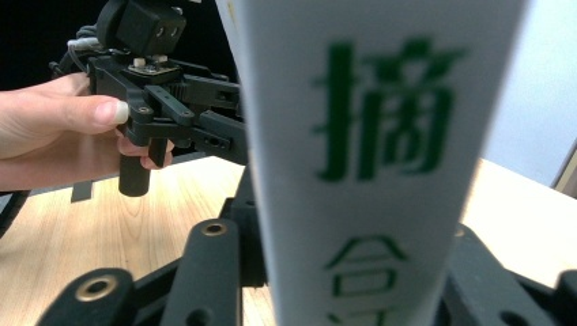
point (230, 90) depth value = 23 centimeters
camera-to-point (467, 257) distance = 7 centimeters
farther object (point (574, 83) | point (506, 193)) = point (574, 83)
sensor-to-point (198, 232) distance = 7 centimeters
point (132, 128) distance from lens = 17 centimeters
